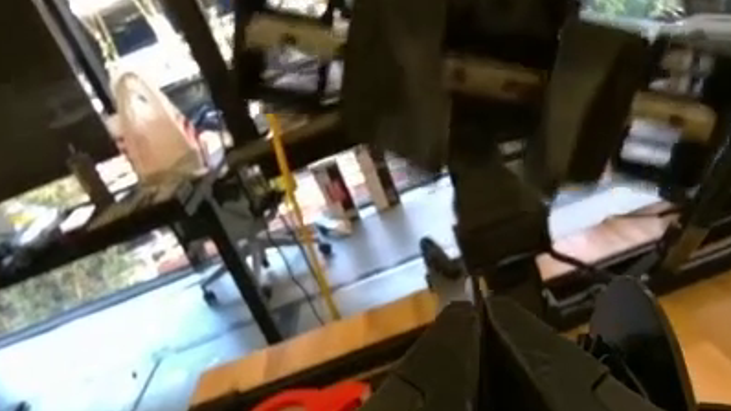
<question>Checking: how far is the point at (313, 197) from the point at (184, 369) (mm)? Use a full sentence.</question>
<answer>The vector from the point at (313, 197) to the point at (184, 369) has a length of 1233 mm.</answer>
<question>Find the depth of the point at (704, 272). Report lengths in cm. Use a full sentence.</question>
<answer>The point at (704, 272) sits 55.6 cm from the camera.</answer>
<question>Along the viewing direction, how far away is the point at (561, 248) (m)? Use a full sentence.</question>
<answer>Relative to the camera, the point at (561, 248) sits at a depth of 0.706 m.</answer>
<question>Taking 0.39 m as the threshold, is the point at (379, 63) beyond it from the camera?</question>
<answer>no</answer>
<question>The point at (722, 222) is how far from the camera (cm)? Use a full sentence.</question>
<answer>The camera sees the point at (722, 222) at a depth of 59.1 cm.</answer>
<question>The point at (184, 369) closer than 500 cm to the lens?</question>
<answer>yes</answer>
